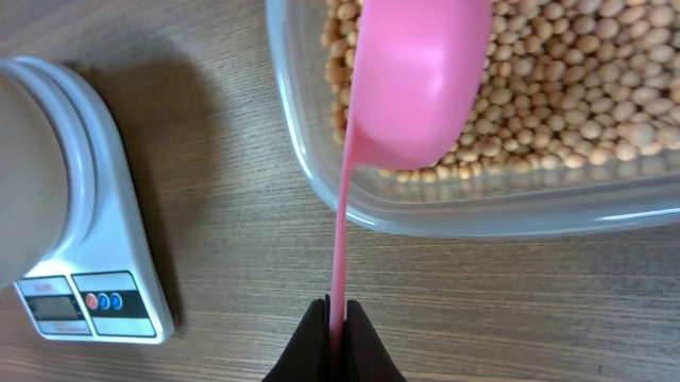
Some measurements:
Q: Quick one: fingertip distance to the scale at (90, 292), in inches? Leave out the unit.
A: 10.0
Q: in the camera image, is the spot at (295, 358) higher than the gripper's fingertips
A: no
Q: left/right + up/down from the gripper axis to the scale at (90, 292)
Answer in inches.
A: left by 7.4; down by 4.2
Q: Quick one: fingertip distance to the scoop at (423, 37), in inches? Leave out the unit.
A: 3.1
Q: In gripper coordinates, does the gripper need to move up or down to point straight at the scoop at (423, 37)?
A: up
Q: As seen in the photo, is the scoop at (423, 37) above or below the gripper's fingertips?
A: above
